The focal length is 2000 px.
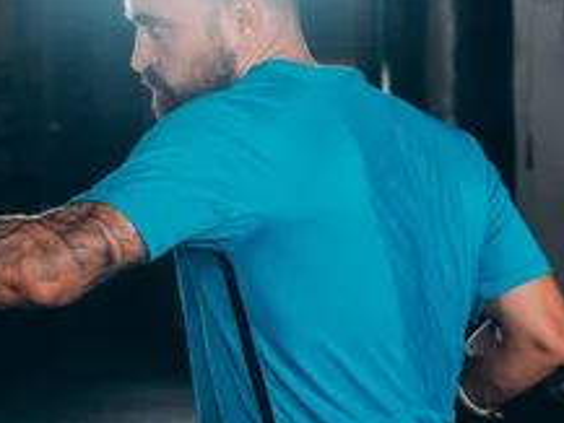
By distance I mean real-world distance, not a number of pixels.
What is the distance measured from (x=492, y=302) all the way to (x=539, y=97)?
23.4 ft

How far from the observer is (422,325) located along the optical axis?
104 inches

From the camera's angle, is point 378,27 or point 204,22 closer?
point 204,22

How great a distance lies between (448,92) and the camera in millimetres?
6505

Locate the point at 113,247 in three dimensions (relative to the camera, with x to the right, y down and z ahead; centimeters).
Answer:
(-20, 4, 242)

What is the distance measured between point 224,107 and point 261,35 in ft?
0.65

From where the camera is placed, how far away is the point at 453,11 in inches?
257

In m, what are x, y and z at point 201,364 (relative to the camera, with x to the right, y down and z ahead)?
(-0.11, 0.21, 2.69)

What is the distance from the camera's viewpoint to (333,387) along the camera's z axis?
2547mm

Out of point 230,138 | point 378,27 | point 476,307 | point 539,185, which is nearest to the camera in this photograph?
point 230,138

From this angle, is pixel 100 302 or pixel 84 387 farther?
pixel 100 302

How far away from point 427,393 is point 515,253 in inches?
11.3

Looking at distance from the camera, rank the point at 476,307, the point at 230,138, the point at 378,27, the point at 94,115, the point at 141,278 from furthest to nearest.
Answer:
1. the point at 94,115
2. the point at 141,278
3. the point at 378,27
4. the point at 476,307
5. the point at 230,138

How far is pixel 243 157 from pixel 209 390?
0.37 metres

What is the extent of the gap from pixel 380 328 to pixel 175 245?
0.29 meters

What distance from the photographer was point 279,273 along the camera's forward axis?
2.52 metres

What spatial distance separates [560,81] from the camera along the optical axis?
9.88m

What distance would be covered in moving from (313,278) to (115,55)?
13057mm

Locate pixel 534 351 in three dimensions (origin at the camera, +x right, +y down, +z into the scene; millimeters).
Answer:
(371, 207, 2957)

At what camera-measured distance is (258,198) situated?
2.47m

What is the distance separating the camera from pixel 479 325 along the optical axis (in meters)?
3.33

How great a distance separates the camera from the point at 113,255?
2.41 metres

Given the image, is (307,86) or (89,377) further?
(89,377)
